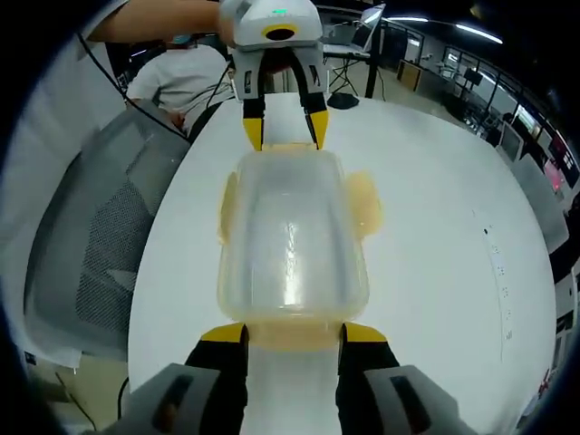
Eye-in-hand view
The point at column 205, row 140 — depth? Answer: 13.9 in.
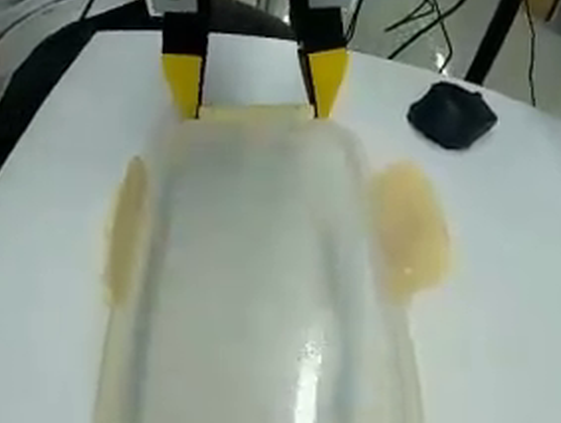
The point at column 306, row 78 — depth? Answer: 8.7 in.
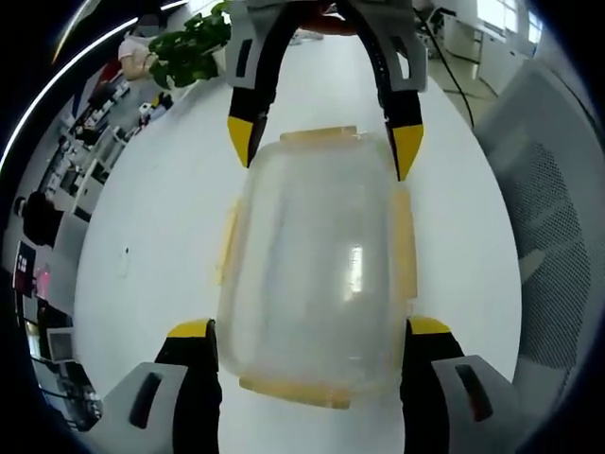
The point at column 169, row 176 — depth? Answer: 12.2 in.
